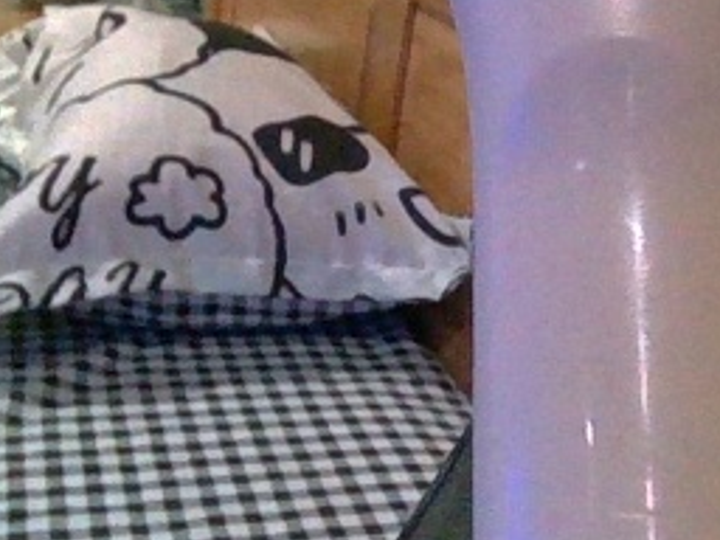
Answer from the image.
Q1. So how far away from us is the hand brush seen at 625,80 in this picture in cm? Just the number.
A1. 8

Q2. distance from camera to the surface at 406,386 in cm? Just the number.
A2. 84

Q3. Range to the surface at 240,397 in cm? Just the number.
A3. 81

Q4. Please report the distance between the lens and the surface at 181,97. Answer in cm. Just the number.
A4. 88

